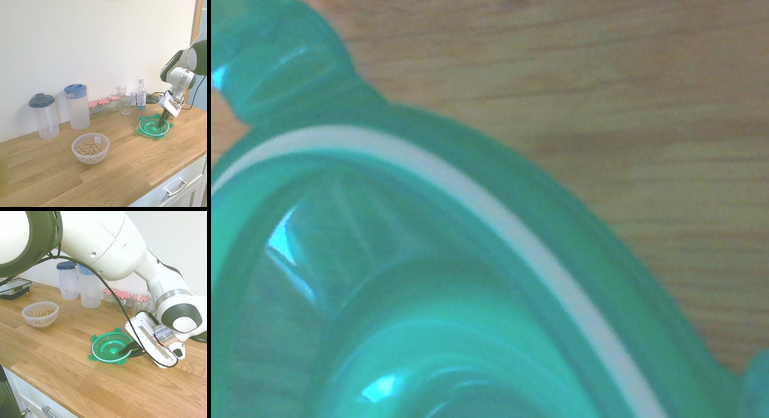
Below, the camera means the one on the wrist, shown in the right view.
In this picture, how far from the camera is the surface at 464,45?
18.4 cm.
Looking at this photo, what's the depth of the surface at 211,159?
24.0 cm.
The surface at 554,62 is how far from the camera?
16.9 cm.
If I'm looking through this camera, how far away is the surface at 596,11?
16.3 cm.
